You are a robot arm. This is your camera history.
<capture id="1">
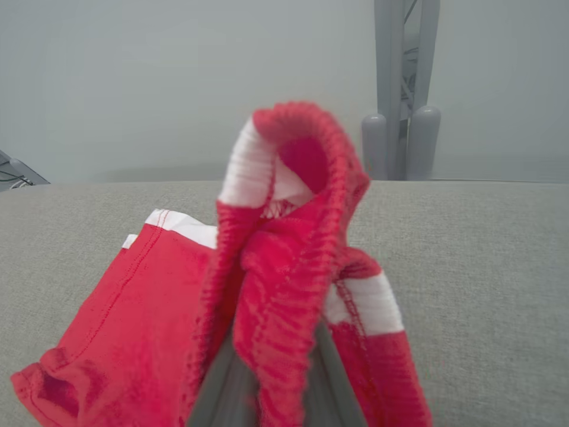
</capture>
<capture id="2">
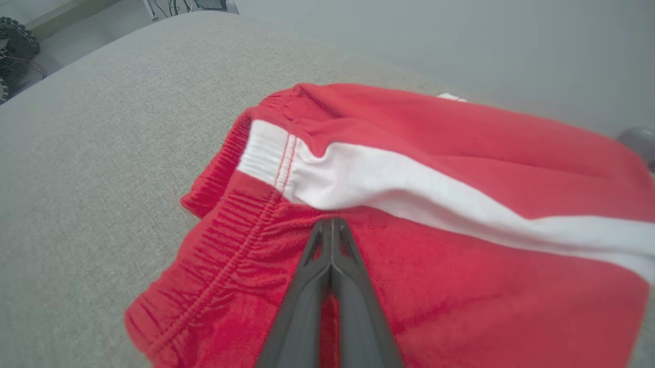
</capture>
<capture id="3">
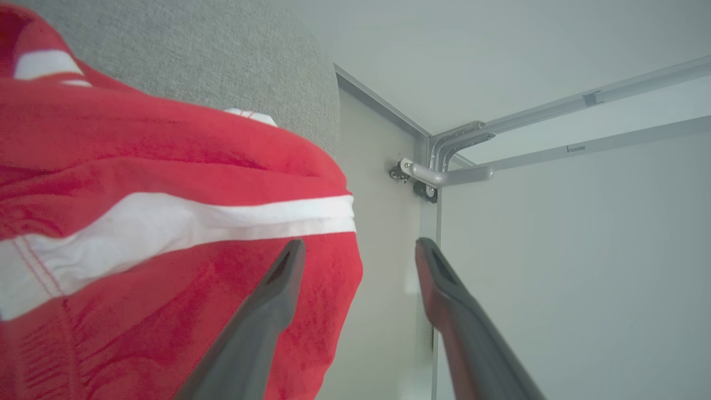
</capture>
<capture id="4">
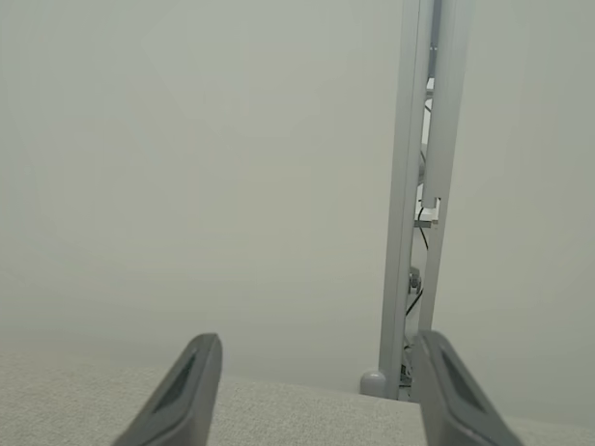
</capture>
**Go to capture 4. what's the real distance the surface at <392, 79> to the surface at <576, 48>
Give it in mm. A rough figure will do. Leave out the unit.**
211

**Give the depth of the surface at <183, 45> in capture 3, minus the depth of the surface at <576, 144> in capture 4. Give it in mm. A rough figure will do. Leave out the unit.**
-424

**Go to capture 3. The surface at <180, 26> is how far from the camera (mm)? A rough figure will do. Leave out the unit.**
158

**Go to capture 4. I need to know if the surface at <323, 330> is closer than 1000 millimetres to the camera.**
Yes

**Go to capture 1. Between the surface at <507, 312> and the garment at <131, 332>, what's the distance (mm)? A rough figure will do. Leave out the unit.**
215

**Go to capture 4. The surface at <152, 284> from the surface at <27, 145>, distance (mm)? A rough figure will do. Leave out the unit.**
269

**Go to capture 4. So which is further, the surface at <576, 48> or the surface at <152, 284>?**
surface at <152, 284>

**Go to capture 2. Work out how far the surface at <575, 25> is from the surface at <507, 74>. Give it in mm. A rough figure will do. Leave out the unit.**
93

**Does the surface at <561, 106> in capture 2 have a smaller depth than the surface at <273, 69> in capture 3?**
No

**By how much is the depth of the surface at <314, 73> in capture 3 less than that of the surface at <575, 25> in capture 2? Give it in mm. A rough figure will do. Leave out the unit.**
60

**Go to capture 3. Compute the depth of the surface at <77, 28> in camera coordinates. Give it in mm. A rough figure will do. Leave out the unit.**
124

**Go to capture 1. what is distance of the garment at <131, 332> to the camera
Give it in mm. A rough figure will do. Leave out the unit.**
182

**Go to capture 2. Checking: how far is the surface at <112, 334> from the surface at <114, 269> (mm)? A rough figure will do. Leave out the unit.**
38

